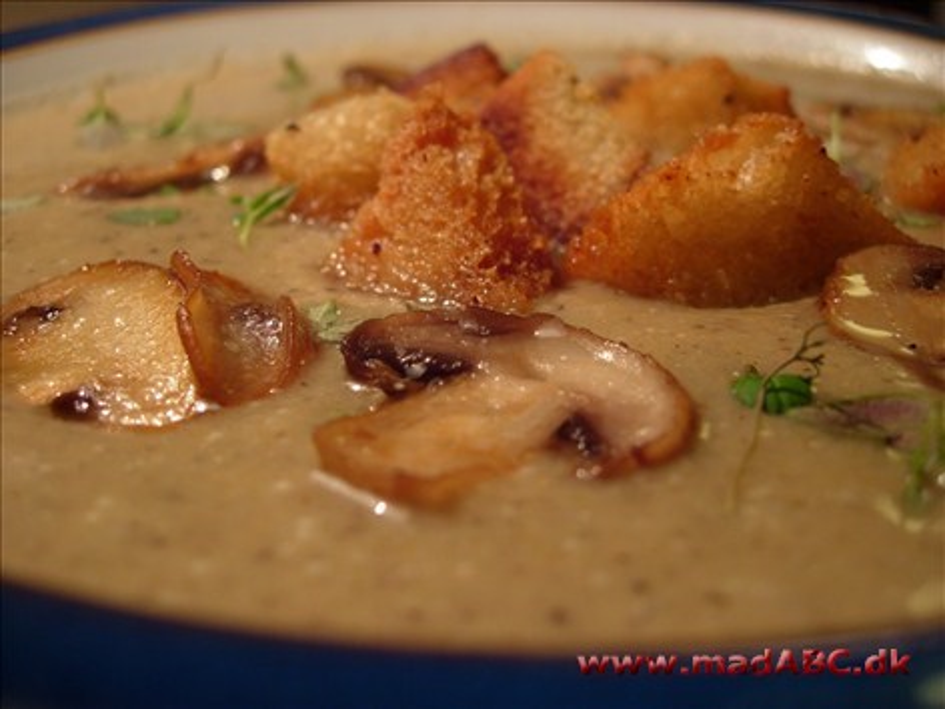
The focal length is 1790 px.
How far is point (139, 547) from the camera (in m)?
0.15
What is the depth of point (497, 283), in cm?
19.3
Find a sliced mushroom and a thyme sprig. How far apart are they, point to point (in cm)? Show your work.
Sliced mushroom: at (499, 405), depth ≈ 16.5 cm
Thyme sprig: at (775, 395), depth ≈ 16.9 cm
Gap across the image ≈ 2.6 cm
Depth gap = 16.9 − 16.5 = 0.4 cm
Total distance = √(gap across the image² + depth gap²) = √(2.6² + 0.4²) = 2.6 cm
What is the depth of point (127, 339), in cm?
17.9
